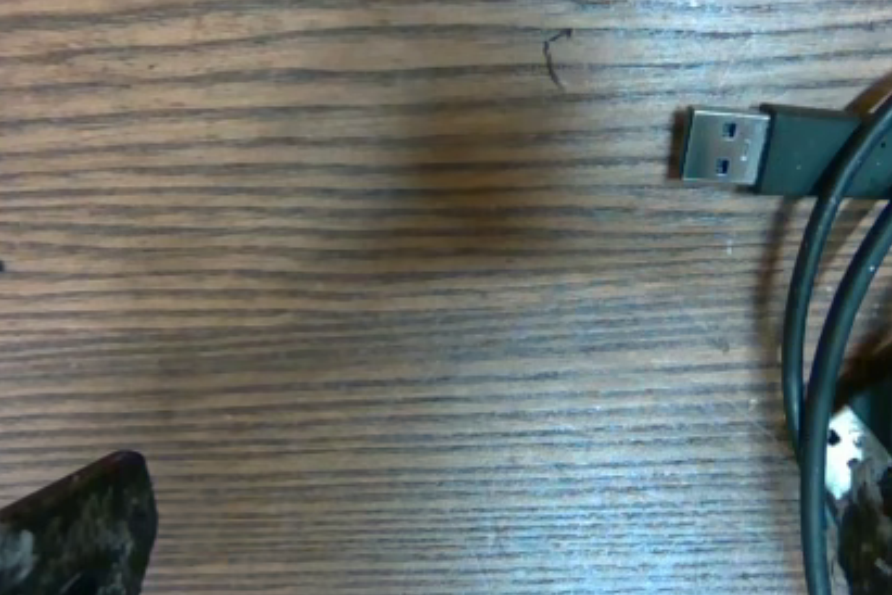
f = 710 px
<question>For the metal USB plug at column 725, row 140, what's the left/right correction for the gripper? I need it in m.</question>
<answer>right by 0.037 m</answer>
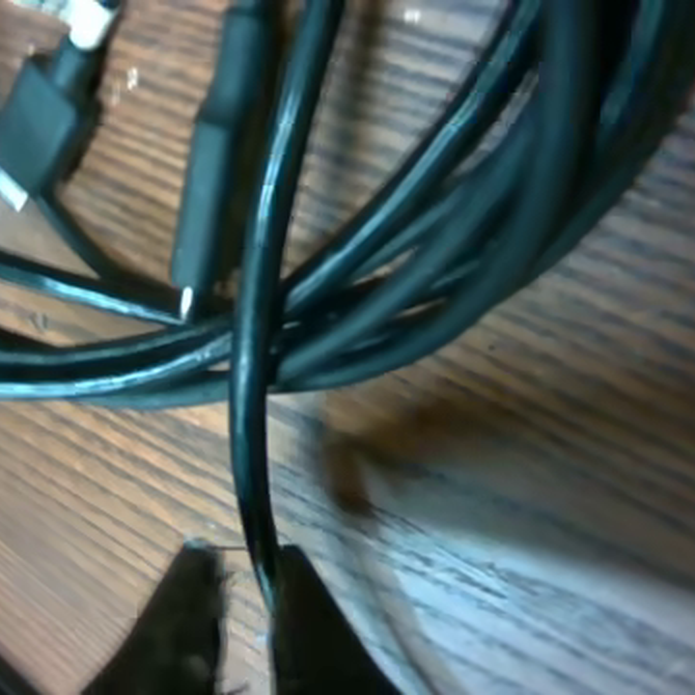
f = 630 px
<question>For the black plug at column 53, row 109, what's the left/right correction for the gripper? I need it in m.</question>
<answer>left by 0.031 m</answer>
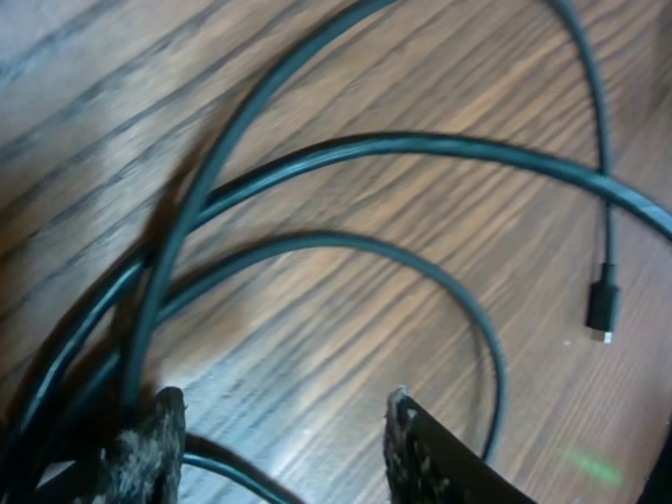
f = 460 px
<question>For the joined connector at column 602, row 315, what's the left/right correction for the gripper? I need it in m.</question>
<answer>right by 0.157 m</answer>
